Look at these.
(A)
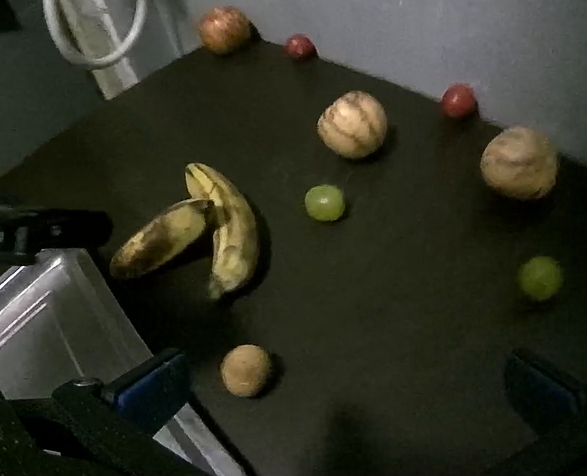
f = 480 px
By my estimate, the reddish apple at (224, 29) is 21 inches from the camera.
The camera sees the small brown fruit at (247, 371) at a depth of 10 inches.
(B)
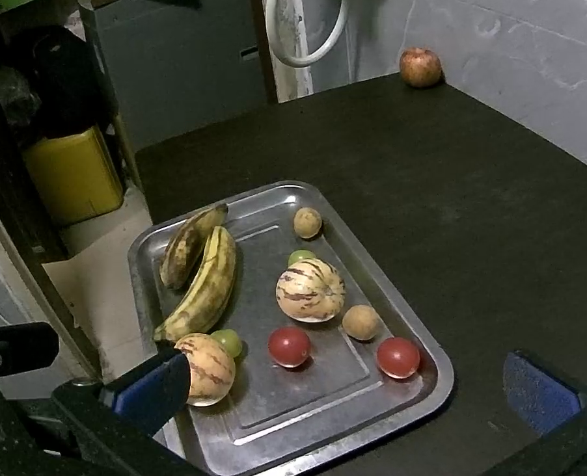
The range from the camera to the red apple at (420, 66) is 27 inches.
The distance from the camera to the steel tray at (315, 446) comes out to 12 inches.
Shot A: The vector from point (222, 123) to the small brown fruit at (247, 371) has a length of 11 inches.
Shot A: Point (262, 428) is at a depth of 10 inches.
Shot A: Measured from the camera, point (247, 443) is 10 inches away.
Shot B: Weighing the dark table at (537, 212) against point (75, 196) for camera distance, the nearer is the dark table at (537, 212).
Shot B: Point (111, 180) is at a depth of 73 inches.
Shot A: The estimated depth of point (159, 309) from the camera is 13 inches.
